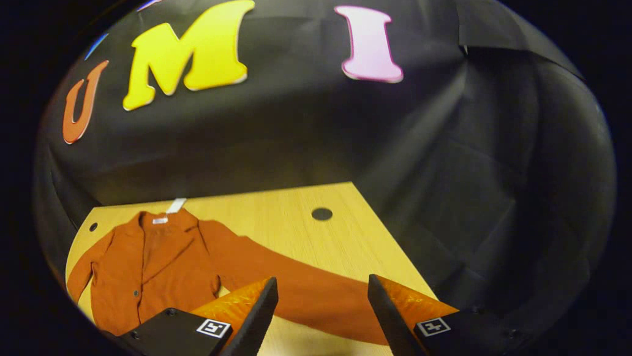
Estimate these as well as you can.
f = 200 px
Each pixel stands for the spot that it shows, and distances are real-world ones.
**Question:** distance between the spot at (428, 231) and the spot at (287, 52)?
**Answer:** 0.820 m

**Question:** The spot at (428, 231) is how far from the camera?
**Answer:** 0.656 m

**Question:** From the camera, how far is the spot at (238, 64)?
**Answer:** 0.353 m

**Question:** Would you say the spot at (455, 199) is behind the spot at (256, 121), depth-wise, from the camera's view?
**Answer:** yes

